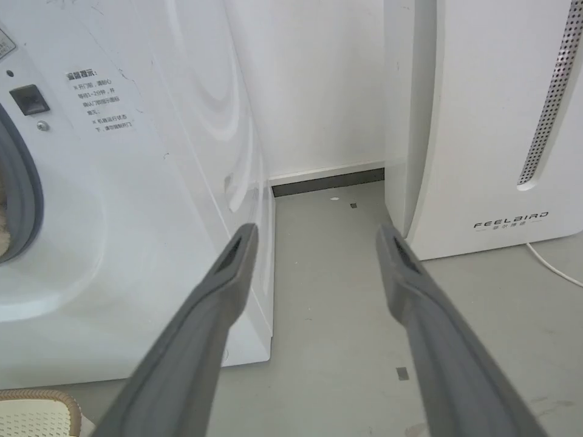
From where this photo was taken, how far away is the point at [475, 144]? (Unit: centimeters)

It's about 42.9 centimeters away.

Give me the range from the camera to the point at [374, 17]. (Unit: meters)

Depth: 0.620 meters.

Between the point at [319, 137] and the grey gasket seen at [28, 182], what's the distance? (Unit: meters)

It's about 0.631 meters.

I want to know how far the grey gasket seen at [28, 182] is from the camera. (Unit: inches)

Roughly 11.9 inches.

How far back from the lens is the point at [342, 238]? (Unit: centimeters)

Maybe 74.0 centimeters.

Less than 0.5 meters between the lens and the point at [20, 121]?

Yes.

